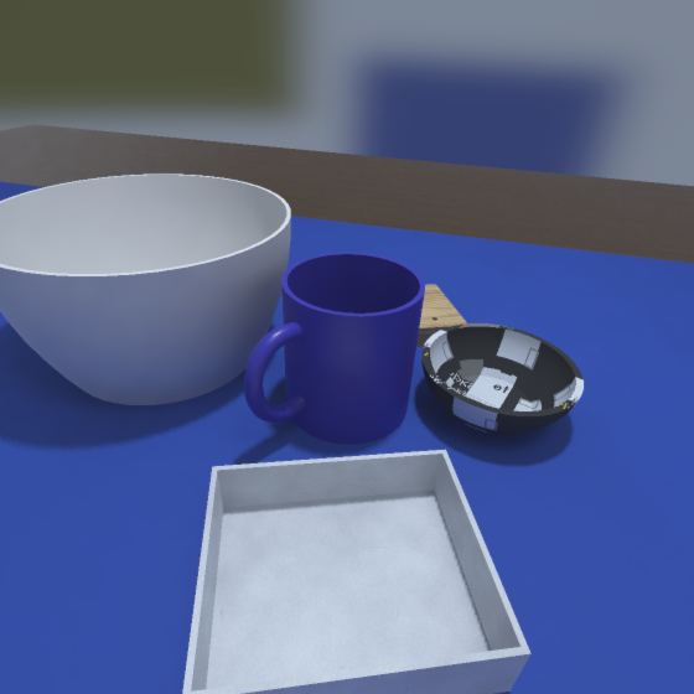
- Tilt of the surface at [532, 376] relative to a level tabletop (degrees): 52
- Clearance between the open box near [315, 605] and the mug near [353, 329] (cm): 3.2
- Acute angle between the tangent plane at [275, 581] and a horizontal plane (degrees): 0
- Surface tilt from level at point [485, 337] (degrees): 71
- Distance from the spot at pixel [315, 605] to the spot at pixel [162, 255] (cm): 31.4
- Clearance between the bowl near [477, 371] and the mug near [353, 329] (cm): 0.6
